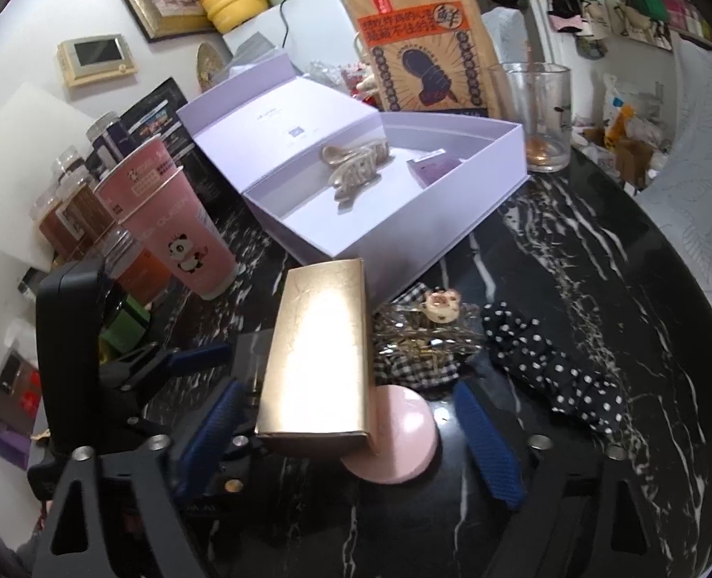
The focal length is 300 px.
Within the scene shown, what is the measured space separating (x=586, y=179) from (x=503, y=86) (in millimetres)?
125

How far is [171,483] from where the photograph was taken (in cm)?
5.7

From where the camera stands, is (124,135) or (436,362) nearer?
(436,362)

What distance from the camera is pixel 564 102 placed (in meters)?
0.183

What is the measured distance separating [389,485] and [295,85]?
0.559 metres

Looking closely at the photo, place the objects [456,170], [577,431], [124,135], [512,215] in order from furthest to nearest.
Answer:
1. [124,135]
2. [512,215]
3. [456,170]
4. [577,431]

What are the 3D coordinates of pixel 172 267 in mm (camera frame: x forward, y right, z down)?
(262, -186, -23)

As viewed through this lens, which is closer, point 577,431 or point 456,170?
point 577,431

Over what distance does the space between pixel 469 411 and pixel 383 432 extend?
4.9 centimetres

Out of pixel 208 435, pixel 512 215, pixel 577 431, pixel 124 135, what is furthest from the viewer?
pixel 124 135

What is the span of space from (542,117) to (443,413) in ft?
0.869

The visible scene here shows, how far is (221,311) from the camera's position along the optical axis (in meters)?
0.281

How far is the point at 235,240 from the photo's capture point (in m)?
0.382

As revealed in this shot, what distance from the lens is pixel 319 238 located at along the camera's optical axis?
0.297 m

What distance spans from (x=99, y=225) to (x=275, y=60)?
40.0cm

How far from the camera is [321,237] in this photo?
0.296 m

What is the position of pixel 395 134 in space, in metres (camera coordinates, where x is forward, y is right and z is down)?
(0.374, 0.056, -0.215)

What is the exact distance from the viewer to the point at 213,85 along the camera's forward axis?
58.1 centimetres

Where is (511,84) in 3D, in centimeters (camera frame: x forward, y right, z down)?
(19.5, 14.1, -18.5)

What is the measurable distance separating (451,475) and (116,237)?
1.416ft

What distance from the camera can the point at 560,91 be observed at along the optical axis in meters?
0.175

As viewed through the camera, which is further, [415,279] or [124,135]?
[124,135]

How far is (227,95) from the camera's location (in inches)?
15.64
